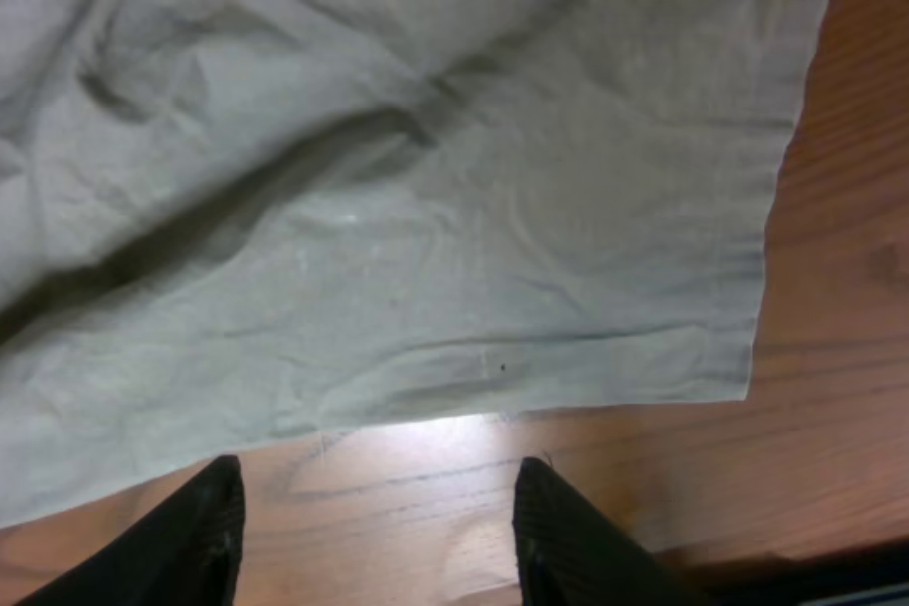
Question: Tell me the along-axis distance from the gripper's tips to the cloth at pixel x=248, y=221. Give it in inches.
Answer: 5.1 inches

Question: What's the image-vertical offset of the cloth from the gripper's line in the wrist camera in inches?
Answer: 0.5 inches up

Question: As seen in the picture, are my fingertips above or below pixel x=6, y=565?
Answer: above

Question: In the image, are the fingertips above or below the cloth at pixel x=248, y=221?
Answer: below

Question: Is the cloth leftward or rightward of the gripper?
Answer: left

